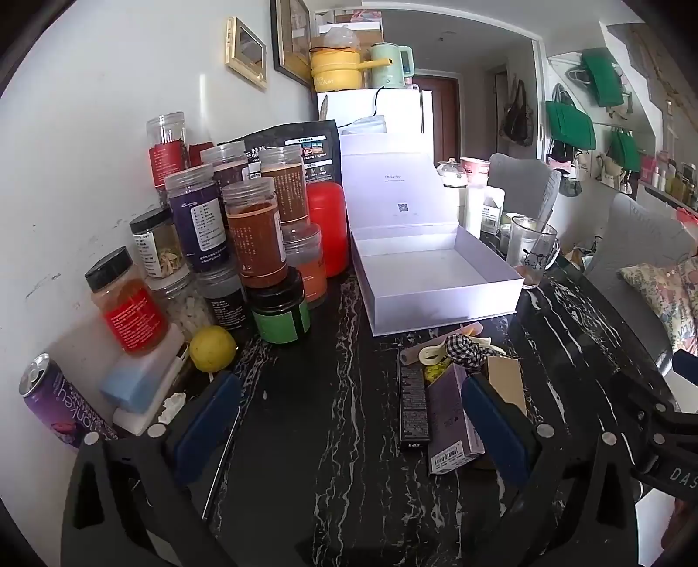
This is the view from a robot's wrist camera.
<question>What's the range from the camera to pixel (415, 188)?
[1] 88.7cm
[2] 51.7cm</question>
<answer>2</answer>
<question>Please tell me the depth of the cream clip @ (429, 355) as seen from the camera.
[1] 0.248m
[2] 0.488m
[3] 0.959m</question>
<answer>1</answer>
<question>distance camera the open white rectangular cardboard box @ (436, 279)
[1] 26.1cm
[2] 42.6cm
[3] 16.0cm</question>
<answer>2</answer>
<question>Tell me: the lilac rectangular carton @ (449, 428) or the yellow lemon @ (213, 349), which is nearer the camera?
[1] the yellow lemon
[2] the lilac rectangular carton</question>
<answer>2</answer>
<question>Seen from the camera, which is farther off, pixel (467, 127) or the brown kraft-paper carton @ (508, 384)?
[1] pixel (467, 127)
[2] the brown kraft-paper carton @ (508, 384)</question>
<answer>1</answer>
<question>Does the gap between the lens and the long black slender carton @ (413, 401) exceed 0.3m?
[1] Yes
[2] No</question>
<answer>2</answer>
